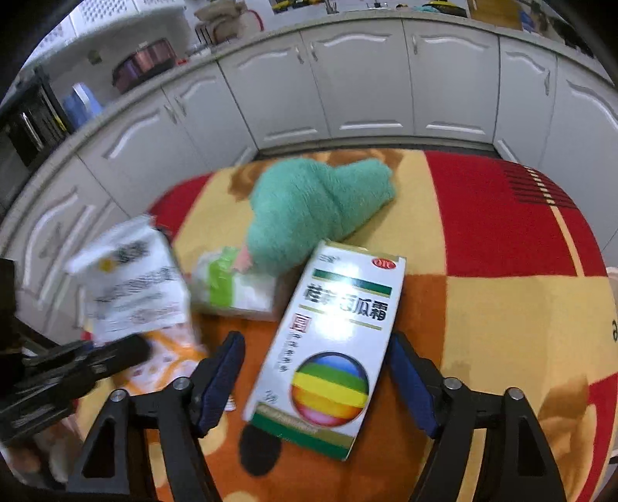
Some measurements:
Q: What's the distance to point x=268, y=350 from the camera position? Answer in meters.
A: 0.138 meters
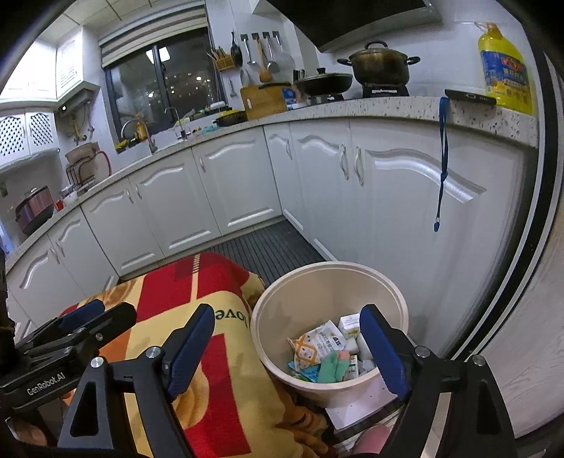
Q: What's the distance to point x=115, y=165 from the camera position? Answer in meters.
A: 1.368 meters
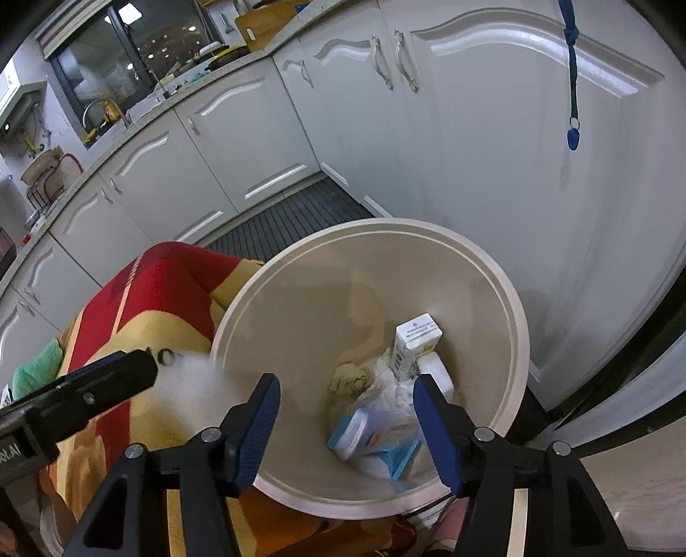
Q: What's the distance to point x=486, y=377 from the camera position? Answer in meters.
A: 0.249 meters
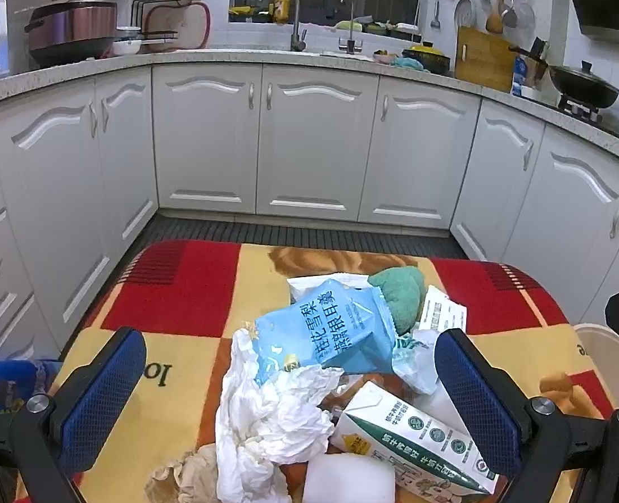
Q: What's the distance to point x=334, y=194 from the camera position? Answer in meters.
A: 1.494 meters
